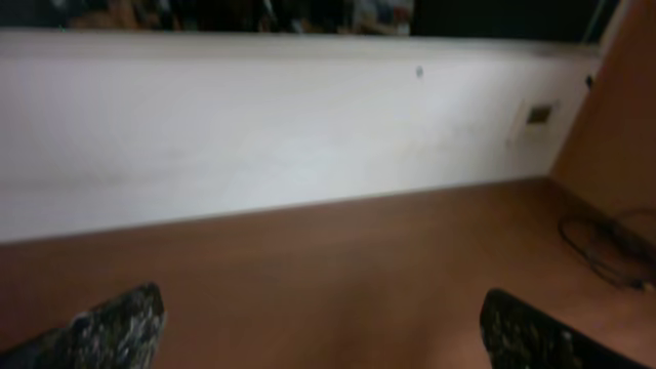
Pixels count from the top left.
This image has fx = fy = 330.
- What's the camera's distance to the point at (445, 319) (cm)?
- The point at (445, 319) sits about 60.3 cm away.
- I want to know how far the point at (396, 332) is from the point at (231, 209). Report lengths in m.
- Estimated: 0.455 m.
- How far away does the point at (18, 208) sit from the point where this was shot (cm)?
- The depth is 63.6 cm.
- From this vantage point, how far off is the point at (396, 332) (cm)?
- 57.3 cm, roughly.
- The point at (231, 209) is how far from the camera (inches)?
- Depth: 31.1 in.
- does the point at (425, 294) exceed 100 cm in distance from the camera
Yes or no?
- no
